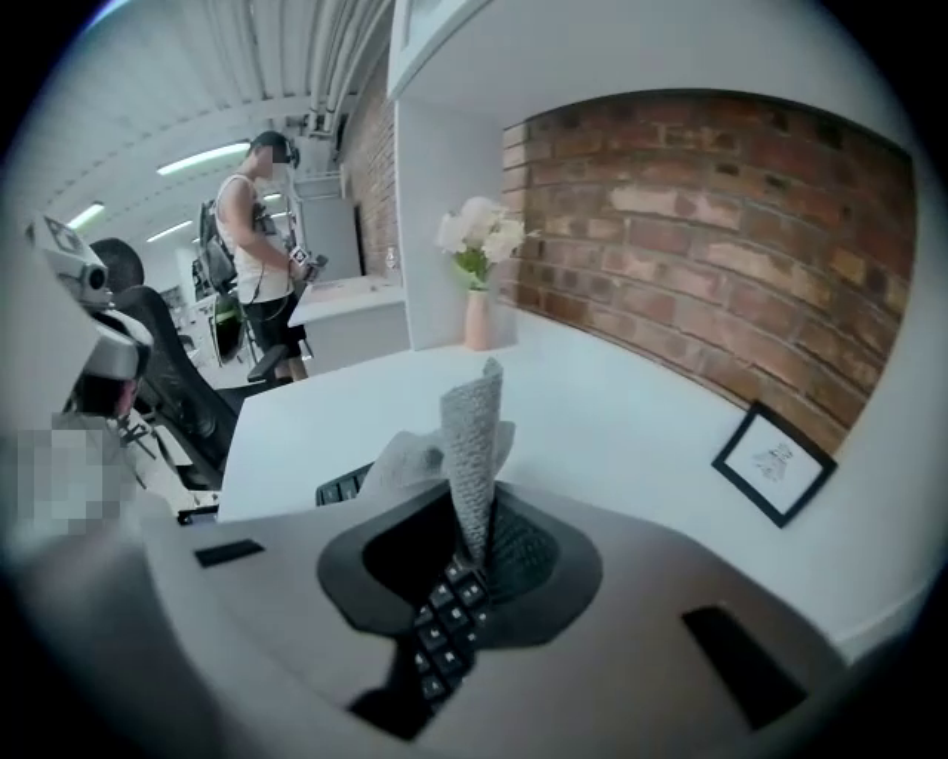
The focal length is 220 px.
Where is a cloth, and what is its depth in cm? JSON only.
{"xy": [474, 423], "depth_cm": 7.9}
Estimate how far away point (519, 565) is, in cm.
6.8
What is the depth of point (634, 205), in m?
0.284
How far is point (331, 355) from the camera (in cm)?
90.3
